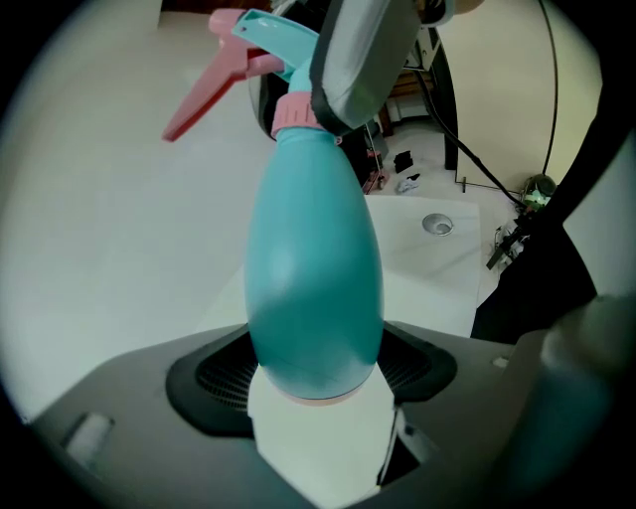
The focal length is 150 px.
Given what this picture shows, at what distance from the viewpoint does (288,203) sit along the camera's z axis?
0.148ft

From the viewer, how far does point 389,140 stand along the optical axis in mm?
2386

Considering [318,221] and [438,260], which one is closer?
[318,221]

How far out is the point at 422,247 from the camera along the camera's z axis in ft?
0.886

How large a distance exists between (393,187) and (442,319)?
1755mm

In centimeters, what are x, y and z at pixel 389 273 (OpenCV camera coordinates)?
(13.8, 4.4, 27.6)

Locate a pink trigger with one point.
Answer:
[209, 93]

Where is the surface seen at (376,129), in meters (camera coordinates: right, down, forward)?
(0.869, -1.848, 1.816)

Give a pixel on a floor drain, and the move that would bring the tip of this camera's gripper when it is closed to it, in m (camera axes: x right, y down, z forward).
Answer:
(435,226), offset (0.248, -0.109, 0.167)

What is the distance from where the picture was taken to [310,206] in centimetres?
4.5

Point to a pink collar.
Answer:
(295,113)

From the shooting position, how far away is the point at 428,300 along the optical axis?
213 millimetres

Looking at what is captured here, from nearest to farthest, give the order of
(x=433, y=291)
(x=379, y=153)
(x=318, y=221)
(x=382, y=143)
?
(x=318, y=221), (x=433, y=291), (x=379, y=153), (x=382, y=143)

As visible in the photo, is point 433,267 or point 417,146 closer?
point 433,267

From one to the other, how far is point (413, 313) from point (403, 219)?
219 millimetres

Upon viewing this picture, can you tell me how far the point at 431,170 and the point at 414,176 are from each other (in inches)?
12.15

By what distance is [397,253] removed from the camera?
0.290 m

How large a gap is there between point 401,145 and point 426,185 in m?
1.366

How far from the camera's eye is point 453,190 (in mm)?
1187

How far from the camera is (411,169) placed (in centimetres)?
161.2
